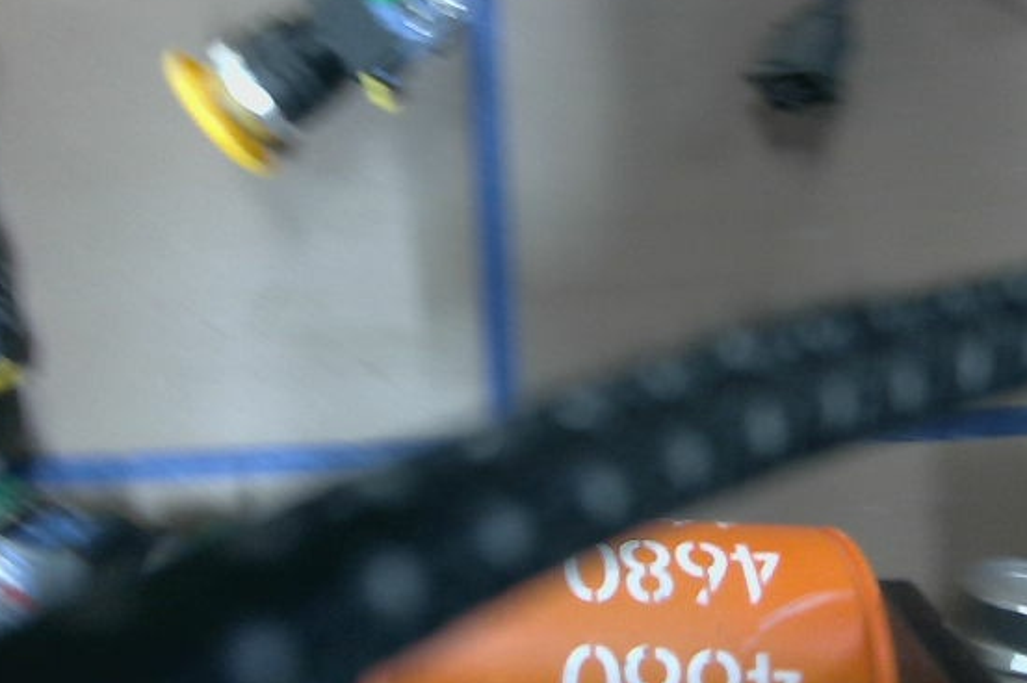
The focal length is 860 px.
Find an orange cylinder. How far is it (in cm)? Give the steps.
Pixel: (688, 631)
Opposite edges: (441, 632), (888, 632)
Size in pixels = 888 - 441 = 447 px
Actual size: about 6.1 cm
Depth = focal length * actual size / size in pixels = 860 * 6.1 / 447 = 11.7 cm
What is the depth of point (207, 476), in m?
0.27
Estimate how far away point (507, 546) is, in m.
0.13
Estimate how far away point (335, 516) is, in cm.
12.9
